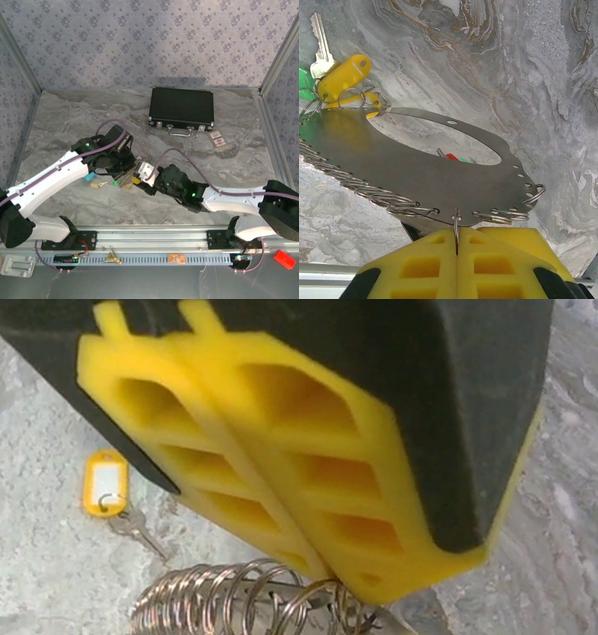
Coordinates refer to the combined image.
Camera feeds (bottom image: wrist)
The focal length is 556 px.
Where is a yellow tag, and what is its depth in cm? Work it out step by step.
Pixel: (105, 488)
Edges: (84, 484), (129, 484)
Apparent size = 129 − 84 = 45 px
True size ≈ 2.3 cm
Depth = focal length × true size / apparent size = 556 × 2.3 / 45 = 28.4 cm
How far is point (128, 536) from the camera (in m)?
0.28
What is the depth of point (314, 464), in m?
0.06
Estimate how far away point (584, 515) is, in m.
0.38
